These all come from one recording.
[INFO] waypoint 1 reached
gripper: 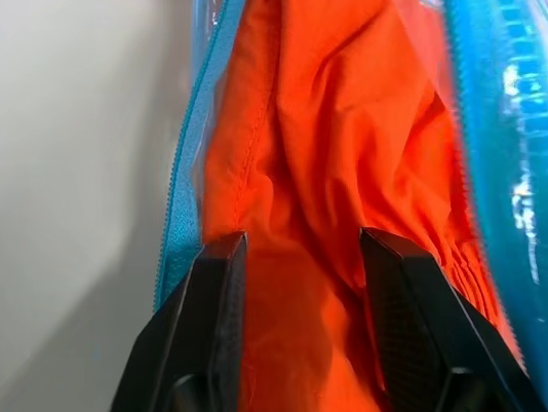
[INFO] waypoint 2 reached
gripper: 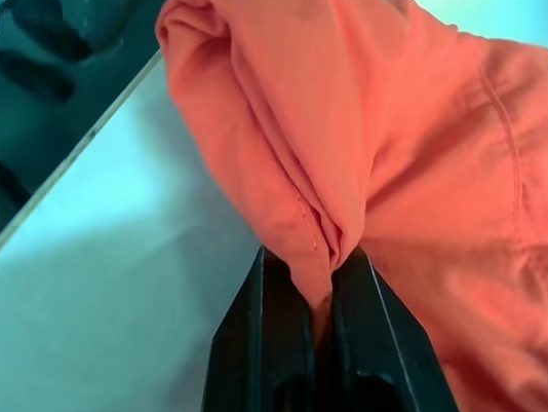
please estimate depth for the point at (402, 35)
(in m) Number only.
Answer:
0.089
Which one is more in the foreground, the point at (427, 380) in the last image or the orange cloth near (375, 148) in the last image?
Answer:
point at (427, 380) in the last image
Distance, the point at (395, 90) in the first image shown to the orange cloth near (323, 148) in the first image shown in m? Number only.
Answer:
0.032
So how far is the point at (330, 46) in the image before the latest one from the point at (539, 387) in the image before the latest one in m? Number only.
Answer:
0.100
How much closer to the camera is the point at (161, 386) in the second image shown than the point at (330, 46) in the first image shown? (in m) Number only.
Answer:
0.035
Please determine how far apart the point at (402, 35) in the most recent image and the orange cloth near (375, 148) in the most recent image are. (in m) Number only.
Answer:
0.027
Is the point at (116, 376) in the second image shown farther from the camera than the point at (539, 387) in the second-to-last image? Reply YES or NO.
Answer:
YES.
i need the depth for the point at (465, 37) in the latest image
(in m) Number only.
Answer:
0.115
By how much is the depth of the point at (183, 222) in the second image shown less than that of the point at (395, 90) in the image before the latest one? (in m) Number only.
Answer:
0.026
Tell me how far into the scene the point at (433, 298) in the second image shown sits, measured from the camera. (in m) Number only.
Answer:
0.090
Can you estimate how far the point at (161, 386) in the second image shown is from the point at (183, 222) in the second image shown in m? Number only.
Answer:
0.036
